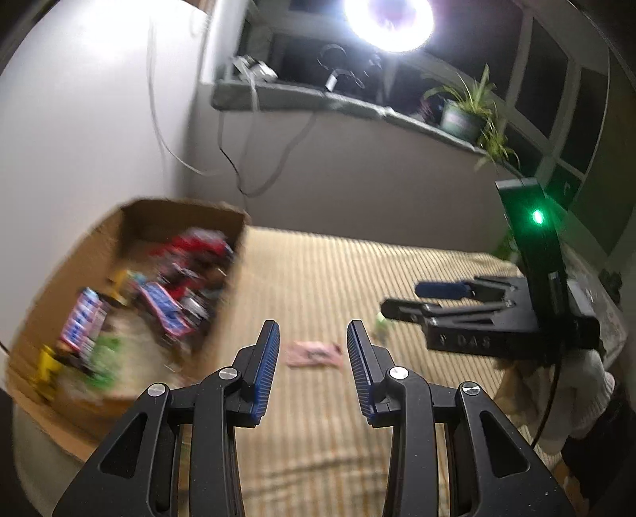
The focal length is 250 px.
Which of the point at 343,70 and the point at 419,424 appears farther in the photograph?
the point at 343,70

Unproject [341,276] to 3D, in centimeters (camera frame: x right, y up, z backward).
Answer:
(3.5, -1.6, -30.1)

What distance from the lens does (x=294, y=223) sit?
28.27 inches

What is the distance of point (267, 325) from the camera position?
11.1cm

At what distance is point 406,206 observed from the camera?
700 mm

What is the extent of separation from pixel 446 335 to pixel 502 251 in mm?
1030

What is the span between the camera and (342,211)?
2.311ft

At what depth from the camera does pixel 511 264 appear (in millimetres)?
432

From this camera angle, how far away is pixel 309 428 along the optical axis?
16.0 centimetres

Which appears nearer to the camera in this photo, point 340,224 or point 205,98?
point 205,98

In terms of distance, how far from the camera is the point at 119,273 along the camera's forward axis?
8.42 inches

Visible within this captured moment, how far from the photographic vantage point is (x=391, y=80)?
1021mm

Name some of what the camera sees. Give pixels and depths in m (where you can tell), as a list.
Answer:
- striped bed cover (358,278): 0.305 m
- window sill (318,100)
- cardboard box (223,302): 0.160 m
- potted plant (465,111): 0.535 m
- small green snack (382,322)
- pink snack packet (314,353): 0.216 m

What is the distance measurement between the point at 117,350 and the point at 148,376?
0.110ft

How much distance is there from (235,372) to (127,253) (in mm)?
266

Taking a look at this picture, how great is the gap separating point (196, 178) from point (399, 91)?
1.179 m

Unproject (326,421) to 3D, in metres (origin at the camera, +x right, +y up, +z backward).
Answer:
(0.010, -0.127, -0.167)

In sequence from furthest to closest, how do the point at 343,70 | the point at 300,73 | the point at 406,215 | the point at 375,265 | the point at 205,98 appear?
the point at 300,73 → the point at 406,215 → the point at 343,70 → the point at 205,98 → the point at 375,265
